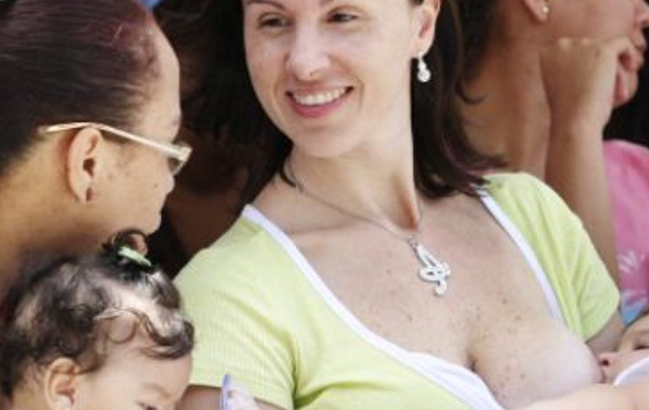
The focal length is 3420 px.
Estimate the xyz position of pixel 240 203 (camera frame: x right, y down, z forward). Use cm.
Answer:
(-13, 0, 538)

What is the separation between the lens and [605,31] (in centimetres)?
647

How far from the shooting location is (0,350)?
4020 mm

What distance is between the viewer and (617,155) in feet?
22.6

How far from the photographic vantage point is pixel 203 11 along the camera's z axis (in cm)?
528

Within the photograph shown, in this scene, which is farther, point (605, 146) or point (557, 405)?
point (605, 146)

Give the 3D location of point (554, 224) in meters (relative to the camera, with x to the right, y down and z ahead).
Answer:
(0.36, 0.03, 5.34)

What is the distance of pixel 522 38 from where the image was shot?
259 inches

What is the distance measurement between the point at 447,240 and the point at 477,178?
0.27m

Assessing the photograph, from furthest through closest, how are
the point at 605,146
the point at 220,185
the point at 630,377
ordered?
the point at 605,146, the point at 220,185, the point at 630,377

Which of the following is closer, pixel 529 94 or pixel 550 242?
pixel 550 242

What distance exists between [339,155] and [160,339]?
0.98 metres

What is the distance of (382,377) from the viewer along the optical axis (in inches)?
180

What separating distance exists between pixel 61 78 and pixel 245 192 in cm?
115

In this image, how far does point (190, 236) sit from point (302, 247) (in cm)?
112

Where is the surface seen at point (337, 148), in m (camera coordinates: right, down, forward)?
(0.02, -0.08, 4.83)

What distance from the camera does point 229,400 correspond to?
4.30 m

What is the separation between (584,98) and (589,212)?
10.7 inches

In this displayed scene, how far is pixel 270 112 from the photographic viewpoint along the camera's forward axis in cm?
490

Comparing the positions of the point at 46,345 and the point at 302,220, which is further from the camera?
the point at 302,220

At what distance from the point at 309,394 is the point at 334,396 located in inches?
2.2

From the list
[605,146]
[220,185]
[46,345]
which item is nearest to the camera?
[46,345]

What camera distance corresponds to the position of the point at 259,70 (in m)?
4.85
